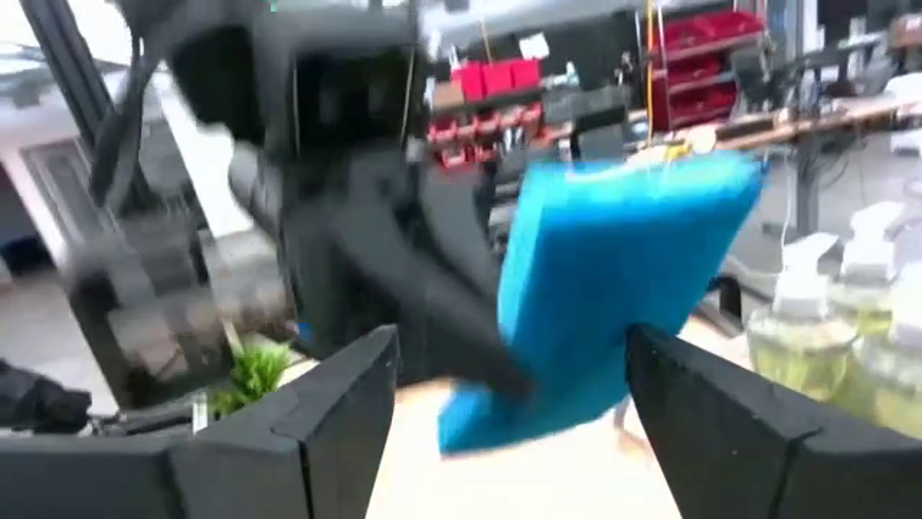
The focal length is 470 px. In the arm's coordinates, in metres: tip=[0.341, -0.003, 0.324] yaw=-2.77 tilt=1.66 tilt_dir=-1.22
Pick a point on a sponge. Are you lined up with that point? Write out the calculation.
Sponge: pixel (620, 274)
Going straight down, the gripper lands at: (508, 339)
Error right in the image ≈ 0.025 m
Error up in the image ≈ -0.010 m (measured in the arm's xy plane; from this camera angle, the point appears above the landing spot)
Image right, in the arm's axes = (cos(yaw), sin(yaw)) = (cos(-2.77), sin(-2.77)) = (-0.932, -0.363)
Image up, in the arm's axes = (-sin(yaw), cos(yaw)) = (0.363, -0.932)
Move = error right × image right + error up × image up = 0.025 × (-0.932, -0.363) + (-0.010) × (0.363, -0.932) = (-0.027, 0.000) m
Goal = tip + move = (0.341, -0.003) + (-0.027, 0.000) = (0.314, -0.003) m
Distance to move = √((-0.027)² + 0.000²) = 0.027 m
Lined up (within 0.02 m)? 0.027 ≥ 0.02, so no
